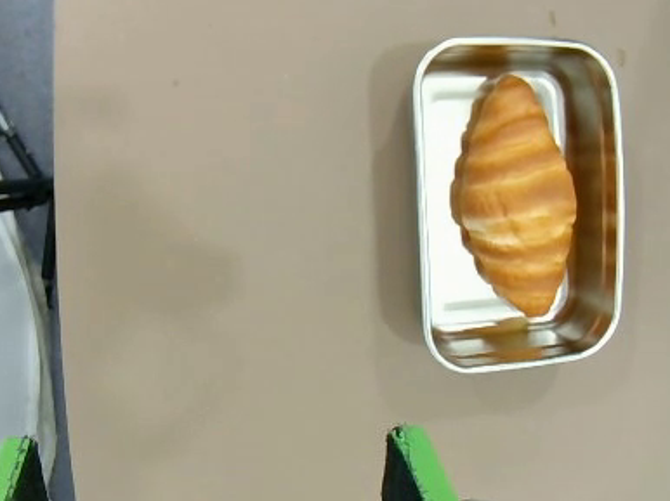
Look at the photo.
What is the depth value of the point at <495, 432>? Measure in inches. 16.5
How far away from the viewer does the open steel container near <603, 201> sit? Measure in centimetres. 37.1
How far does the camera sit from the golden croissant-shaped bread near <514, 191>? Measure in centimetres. 34.9
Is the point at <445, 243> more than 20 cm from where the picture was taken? yep
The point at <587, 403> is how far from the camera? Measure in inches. 16.7
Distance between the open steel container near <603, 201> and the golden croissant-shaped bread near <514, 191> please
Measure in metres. 0.070
